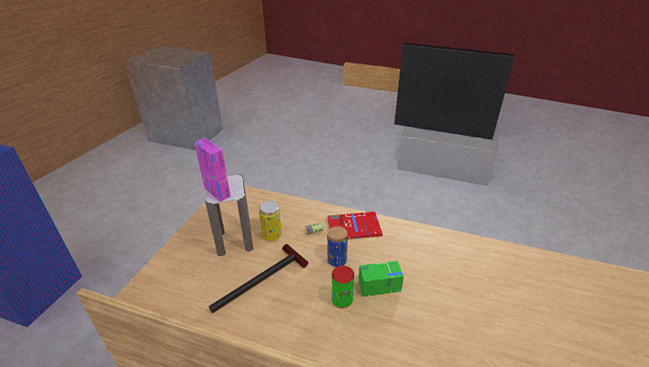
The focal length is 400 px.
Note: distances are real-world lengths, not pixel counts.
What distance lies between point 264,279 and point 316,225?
284 millimetres

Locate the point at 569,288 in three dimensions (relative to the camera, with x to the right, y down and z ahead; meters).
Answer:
(0.786, 0.339, 1.265)

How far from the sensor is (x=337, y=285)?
116.0cm

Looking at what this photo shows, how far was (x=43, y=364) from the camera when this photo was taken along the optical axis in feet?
6.24

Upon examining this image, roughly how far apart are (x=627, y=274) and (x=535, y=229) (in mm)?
1338

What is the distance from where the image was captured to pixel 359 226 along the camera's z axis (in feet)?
4.91

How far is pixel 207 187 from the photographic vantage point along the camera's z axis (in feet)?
4.22

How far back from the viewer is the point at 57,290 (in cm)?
218.0

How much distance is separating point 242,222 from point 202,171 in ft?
0.69

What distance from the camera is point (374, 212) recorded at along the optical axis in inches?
61.37

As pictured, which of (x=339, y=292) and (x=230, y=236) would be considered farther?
(x=230, y=236)

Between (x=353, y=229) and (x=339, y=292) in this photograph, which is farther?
(x=353, y=229)

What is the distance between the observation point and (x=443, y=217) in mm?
2694

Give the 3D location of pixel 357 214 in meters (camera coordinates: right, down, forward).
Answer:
(0.126, 0.123, 1.551)

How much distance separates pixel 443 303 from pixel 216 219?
761 mm

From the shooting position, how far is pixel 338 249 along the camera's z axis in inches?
51.02

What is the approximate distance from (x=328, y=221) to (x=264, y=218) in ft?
0.86

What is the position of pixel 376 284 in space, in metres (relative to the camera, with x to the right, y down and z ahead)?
(0.160, 0.310, 1.226)

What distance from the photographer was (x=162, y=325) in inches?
42.26

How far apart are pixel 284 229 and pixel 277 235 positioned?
0.222 ft
